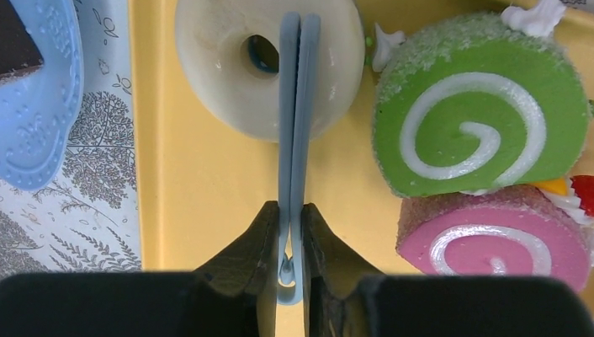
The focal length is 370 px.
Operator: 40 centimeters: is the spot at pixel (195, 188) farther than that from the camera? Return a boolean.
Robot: False
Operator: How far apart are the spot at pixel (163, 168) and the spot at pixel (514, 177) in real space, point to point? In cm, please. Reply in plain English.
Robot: Roughly 16.7 centimeters.
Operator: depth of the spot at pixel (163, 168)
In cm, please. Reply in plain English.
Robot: Depth: 20.1 centimeters.
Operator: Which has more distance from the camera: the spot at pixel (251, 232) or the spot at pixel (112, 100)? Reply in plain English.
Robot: It would be the spot at pixel (112, 100).
